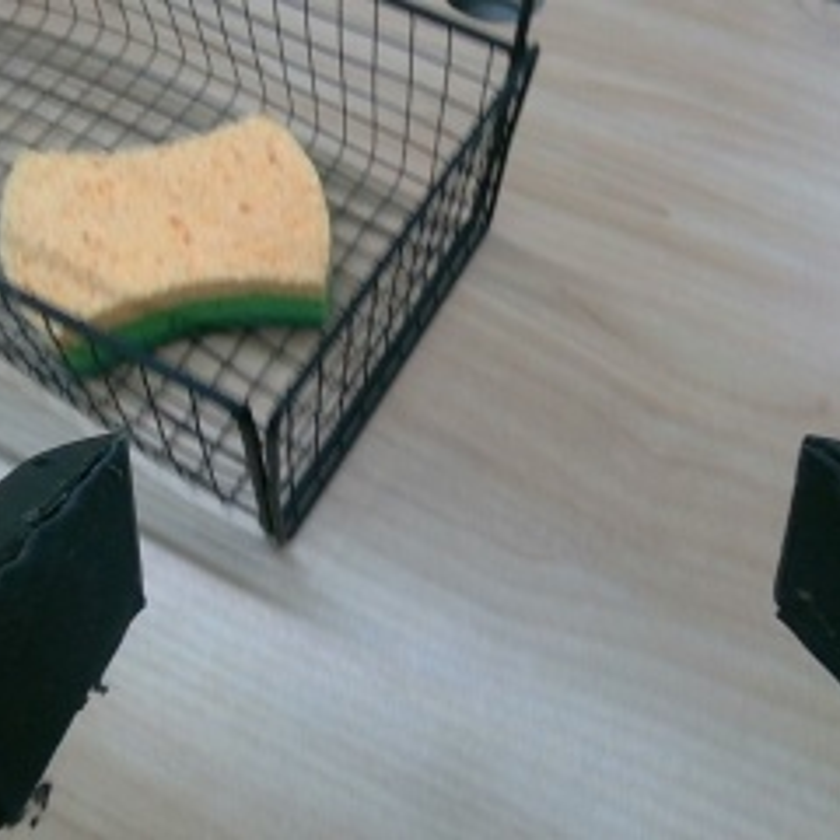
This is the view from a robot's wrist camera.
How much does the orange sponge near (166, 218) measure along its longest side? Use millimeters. It comes to about 99 mm.
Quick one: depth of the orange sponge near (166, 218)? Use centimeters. It's 24 cm away.
